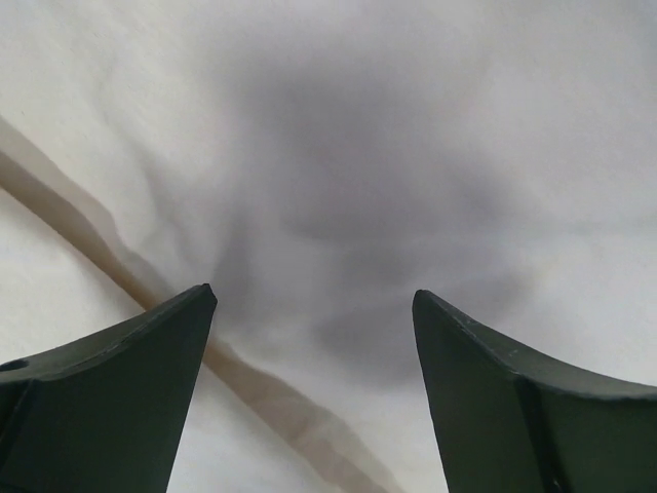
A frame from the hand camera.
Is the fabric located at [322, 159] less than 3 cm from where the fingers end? no
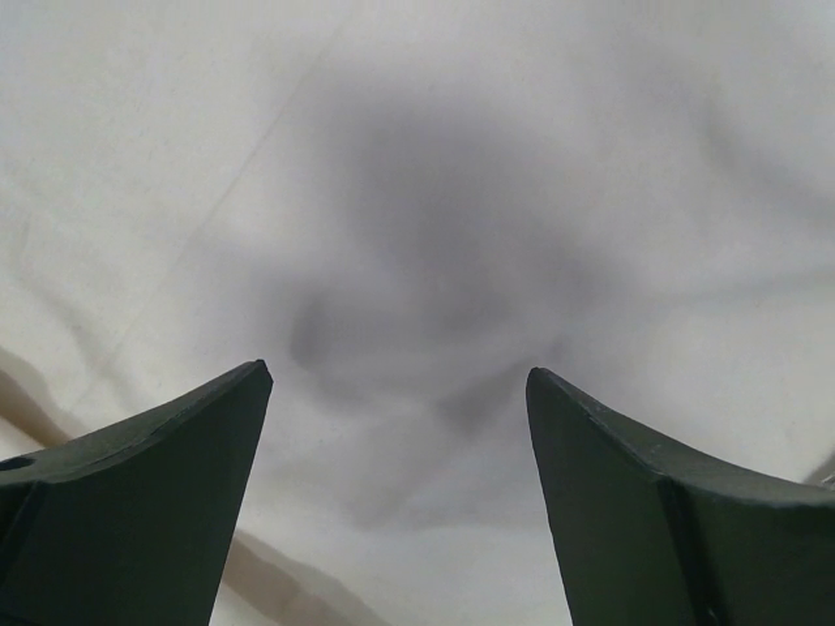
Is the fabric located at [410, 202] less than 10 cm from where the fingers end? yes
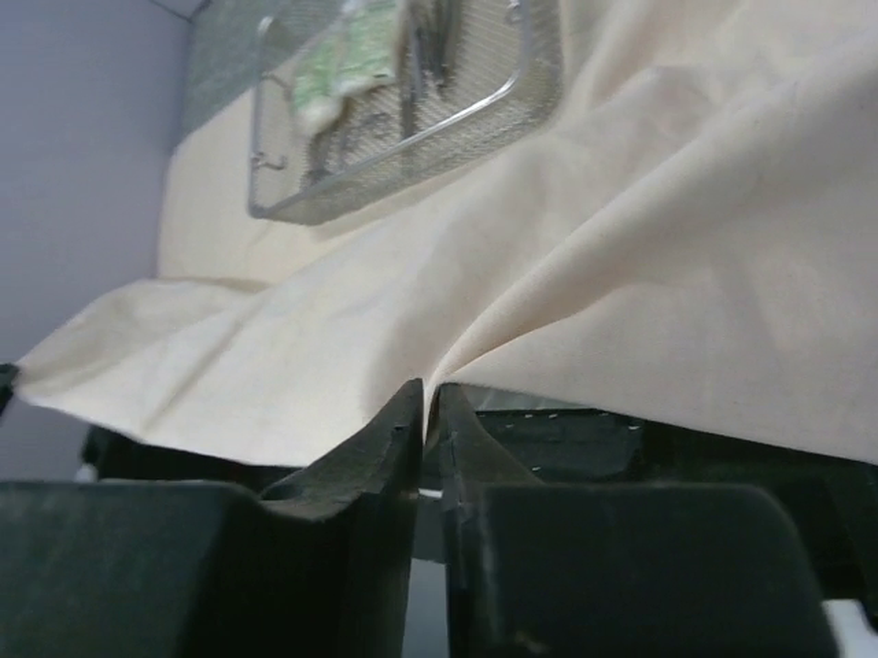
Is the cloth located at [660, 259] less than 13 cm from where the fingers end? no
